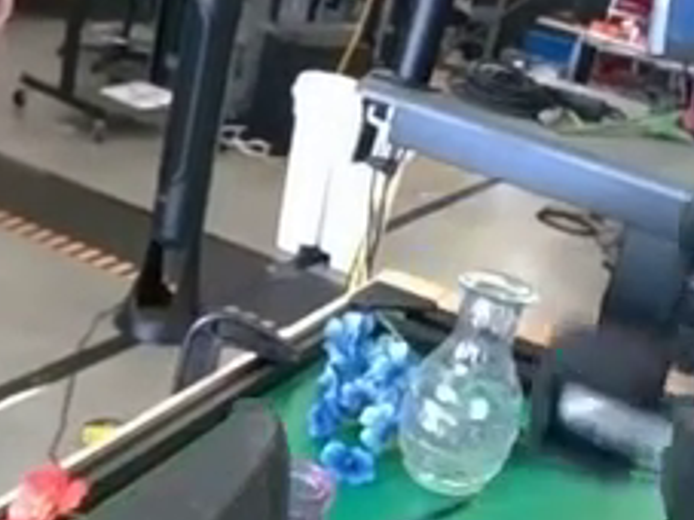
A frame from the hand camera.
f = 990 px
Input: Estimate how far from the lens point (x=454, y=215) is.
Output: around 408.8 centimetres
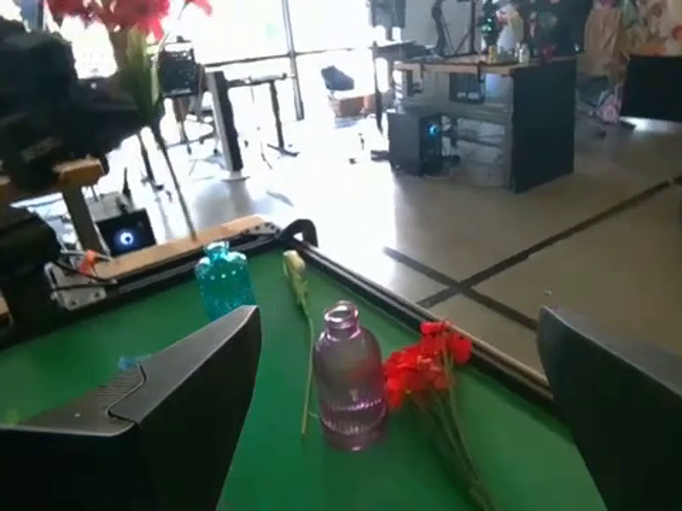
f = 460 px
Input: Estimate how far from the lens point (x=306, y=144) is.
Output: around 504.6 centimetres
